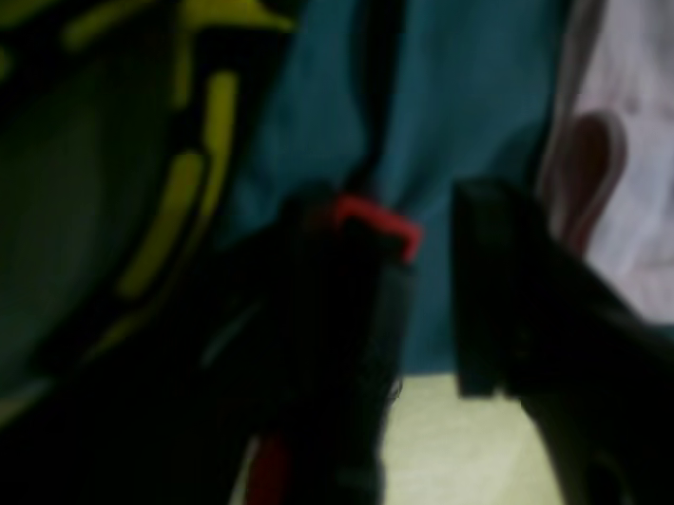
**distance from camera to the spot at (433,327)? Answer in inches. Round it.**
The camera is 7in from the spot at (433,327).

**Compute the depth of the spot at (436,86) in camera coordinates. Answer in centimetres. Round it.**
About 15cm.

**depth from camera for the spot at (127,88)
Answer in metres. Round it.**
Around 0.12m.

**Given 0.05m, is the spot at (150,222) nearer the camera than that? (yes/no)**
No

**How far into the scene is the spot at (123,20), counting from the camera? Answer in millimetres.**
Somewhere near 100mm.

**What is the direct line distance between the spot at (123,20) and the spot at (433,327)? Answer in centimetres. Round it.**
12cm or so.

